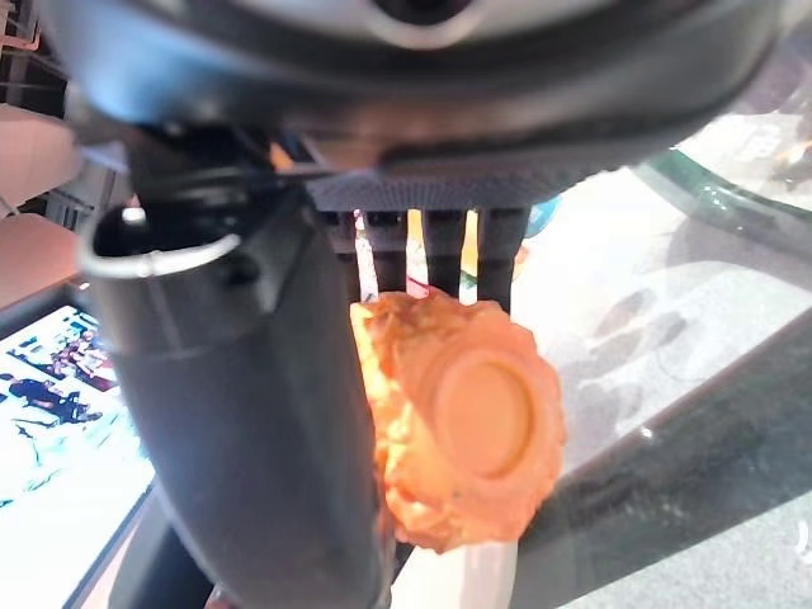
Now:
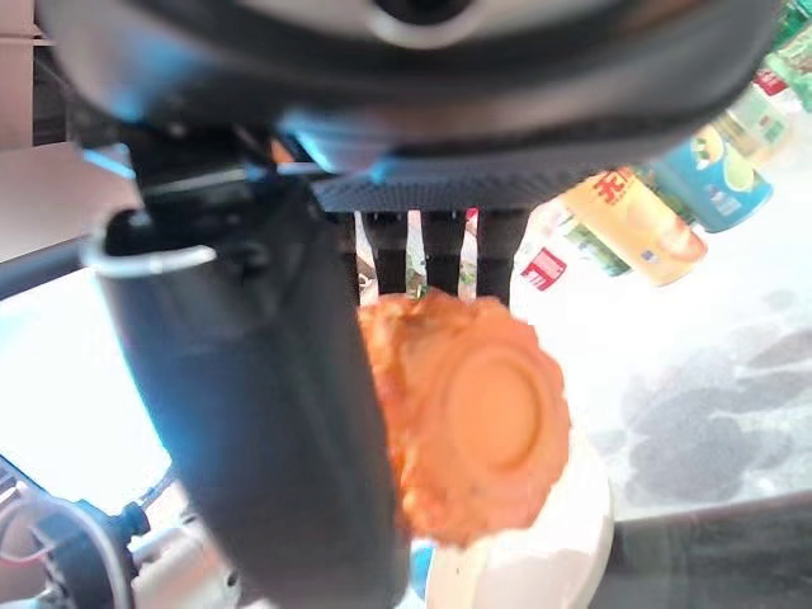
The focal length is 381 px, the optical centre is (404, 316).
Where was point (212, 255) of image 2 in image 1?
moved
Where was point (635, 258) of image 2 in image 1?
hidden
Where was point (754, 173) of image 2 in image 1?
hidden
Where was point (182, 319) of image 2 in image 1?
on the gripper
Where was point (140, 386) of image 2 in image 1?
on the gripper
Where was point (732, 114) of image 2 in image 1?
hidden
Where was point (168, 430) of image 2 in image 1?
on the gripper
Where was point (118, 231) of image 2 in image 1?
on the gripper
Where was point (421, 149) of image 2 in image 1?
on the gripper
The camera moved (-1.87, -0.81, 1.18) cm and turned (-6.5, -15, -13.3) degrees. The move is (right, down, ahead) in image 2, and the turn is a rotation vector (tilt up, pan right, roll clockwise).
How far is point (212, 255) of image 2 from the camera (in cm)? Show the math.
Match in image 1: it moved, so can't triangulate
Depth by eye ≈ 4.8 cm
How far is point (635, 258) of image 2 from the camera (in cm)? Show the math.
Match in image 1: hidden, so can't triangulate
Depth by eye ≈ 36.6 cm
